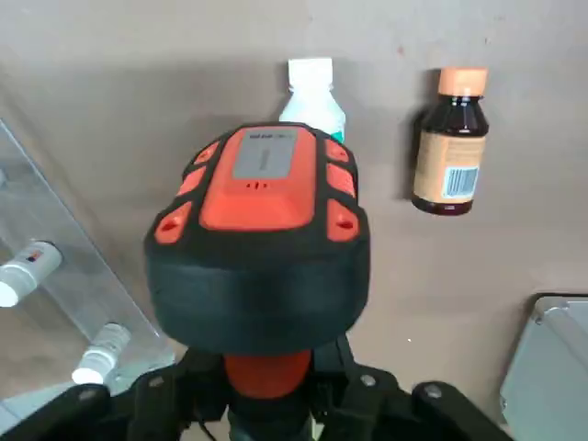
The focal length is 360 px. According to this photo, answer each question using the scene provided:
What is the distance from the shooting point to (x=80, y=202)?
302 mm

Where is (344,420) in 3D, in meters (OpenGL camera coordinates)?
(0.012, -0.049, -0.089)

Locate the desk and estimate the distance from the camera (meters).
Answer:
(138, 82), 0.256 meters

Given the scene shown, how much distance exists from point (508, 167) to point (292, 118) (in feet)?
0.593

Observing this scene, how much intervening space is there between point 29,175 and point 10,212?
45 mm

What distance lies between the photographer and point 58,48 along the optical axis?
9.67 inches

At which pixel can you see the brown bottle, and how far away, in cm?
(451, 143), 23.5 cm

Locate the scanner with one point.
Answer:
[258, 234]

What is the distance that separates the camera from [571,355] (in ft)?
0.943

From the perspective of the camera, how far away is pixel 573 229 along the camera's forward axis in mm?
307

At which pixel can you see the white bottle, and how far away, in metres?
[312, 96], 0.227 metres

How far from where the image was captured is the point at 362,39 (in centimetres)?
24.1

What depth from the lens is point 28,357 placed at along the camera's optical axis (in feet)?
1.281

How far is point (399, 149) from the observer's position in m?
0.277

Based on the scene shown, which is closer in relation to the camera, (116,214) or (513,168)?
(513,168)

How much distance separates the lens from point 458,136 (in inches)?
9.14

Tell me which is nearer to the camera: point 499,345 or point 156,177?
point 156,177

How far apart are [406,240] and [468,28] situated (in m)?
0.167

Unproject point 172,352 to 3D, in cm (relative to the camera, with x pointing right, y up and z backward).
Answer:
(-13.5, -13.9, -38.3)

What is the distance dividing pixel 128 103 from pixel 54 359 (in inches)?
12.16

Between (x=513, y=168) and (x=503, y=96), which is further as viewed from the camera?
(x=513, y=168)
